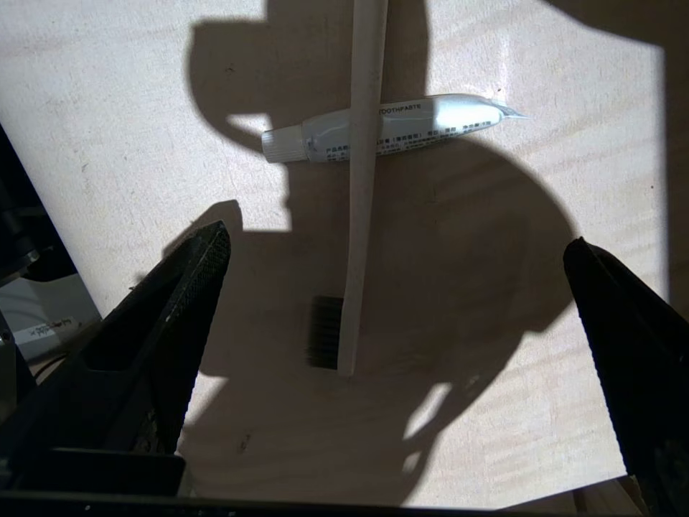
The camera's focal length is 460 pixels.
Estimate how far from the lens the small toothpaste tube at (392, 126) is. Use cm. approx. 12.9 cm
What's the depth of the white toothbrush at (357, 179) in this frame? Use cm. approx. 13.1 cm
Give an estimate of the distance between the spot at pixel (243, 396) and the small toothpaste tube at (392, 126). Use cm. approx. 10.1 cm
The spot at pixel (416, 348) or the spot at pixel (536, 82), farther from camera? the spot at pixel (416, 348)
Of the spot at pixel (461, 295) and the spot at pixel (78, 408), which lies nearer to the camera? the spot at pixel (78, 408)
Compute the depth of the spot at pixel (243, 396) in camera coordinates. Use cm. approx. 15.9 cm
